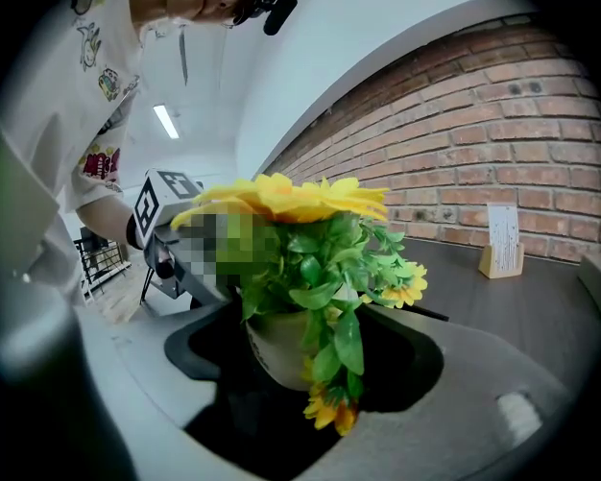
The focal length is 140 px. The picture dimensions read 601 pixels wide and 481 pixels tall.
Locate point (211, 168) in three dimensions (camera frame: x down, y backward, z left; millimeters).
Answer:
(-1558, -2658, 1934)

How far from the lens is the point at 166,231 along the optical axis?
114 mm

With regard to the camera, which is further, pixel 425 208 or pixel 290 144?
pixel 290 144

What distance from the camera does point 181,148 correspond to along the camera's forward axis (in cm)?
220.8

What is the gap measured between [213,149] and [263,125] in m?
1.991

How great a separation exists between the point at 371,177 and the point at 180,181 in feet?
2.171

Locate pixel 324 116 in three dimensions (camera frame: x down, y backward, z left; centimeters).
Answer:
(-75.1, -71.1, -15.2)

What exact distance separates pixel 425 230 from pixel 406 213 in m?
0.094

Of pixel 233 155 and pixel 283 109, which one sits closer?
pixel 283 109

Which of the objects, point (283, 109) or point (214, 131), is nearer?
point (283, 109)

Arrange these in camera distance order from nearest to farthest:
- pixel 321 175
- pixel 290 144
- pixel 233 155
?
1. pixel 321 175
2. pixel 290 144
3. pixel 233 155

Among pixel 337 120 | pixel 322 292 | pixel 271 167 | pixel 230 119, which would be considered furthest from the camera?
pixel 230 119

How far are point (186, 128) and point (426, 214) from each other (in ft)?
12.111

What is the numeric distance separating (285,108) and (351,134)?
662mm

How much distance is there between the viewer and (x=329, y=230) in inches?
3.04

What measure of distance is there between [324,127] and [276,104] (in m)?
0.652

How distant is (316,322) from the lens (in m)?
0.072

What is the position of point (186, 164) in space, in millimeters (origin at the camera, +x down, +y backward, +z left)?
(-1621, -2419, 2458)

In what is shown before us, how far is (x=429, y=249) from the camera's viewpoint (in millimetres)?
377

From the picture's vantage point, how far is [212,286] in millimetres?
102

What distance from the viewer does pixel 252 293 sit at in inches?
3.12

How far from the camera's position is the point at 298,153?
106.2 cm

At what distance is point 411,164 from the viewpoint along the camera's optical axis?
405mm
